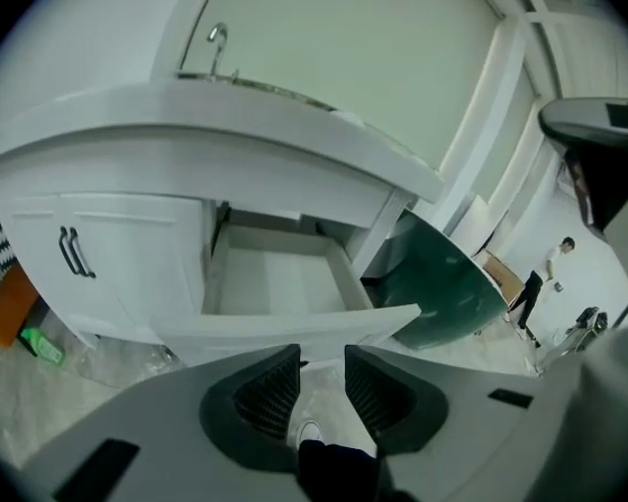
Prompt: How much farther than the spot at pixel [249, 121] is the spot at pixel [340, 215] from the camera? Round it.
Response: 14cm

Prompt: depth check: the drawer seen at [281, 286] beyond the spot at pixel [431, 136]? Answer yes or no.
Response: no

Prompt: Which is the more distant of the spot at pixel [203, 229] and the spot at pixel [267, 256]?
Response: the spot at pixel [267, 256]

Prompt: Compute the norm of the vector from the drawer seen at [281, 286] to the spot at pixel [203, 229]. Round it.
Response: 17cm

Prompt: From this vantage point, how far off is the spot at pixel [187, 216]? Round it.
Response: 22cm

